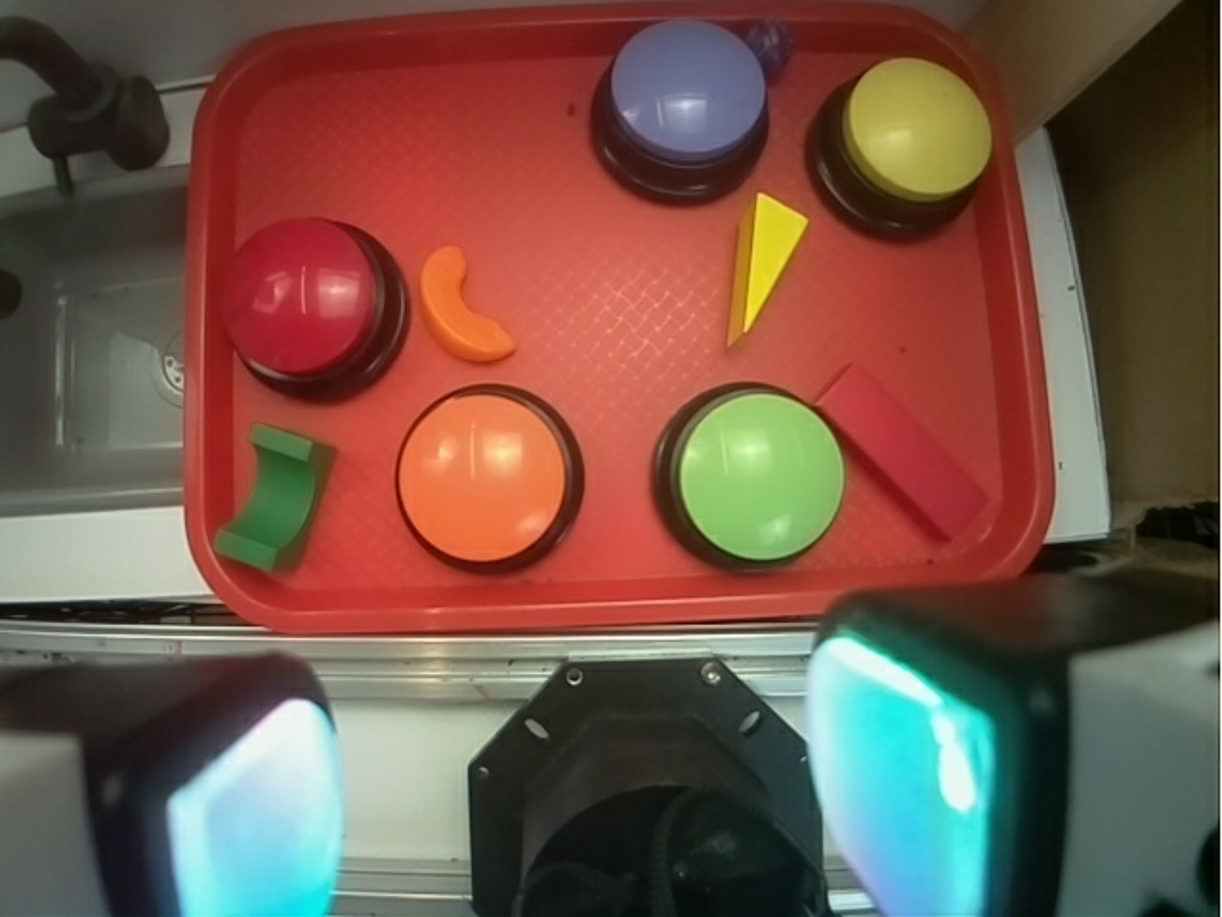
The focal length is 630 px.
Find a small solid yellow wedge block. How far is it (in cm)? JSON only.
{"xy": [770, 258], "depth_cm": 28.2}
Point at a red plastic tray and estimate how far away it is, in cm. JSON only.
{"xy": [571, 585], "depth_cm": 30.0}
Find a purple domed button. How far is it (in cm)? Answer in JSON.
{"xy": [688, 90], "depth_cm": 28.0}
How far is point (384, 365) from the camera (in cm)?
30.2
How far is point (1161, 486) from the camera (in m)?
0.283
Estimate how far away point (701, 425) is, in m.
0.277
